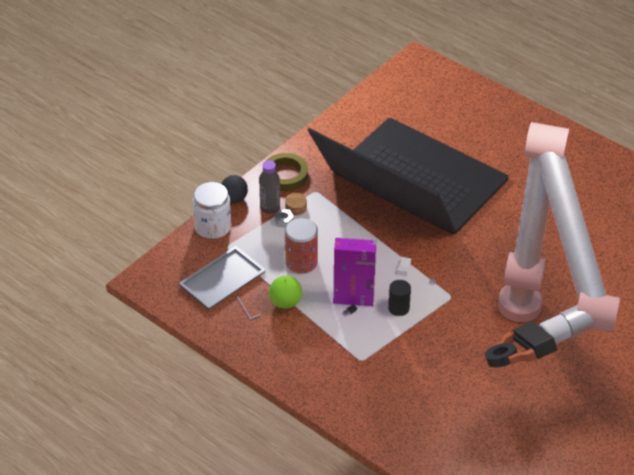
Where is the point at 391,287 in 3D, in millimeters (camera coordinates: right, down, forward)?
(162, 108, 3205)

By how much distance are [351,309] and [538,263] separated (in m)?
0.420

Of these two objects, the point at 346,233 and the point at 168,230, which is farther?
the point at 168,230

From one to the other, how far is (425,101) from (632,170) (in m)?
0.549

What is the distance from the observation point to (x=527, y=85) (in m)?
4.991

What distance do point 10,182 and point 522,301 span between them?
2049 millimetres

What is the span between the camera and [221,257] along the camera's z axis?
10.977 ft

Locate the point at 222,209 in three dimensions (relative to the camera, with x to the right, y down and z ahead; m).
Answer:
(-0.214, -0.064, 3.344)

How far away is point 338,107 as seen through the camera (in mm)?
3726

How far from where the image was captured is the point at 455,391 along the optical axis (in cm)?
309.5

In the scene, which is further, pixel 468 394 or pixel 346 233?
pixel 346 233

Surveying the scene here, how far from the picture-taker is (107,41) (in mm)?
5154

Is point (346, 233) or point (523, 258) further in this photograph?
point (346, 233)

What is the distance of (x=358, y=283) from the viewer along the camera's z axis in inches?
126.21

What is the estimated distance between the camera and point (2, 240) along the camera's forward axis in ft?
14.688

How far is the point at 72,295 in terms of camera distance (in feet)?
14.184

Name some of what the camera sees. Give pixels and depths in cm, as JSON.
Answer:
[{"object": "bottle", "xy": [269, 188], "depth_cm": 340.1}, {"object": "tray", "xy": [222, 278], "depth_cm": 331.0}]

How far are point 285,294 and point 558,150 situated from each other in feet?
2.193
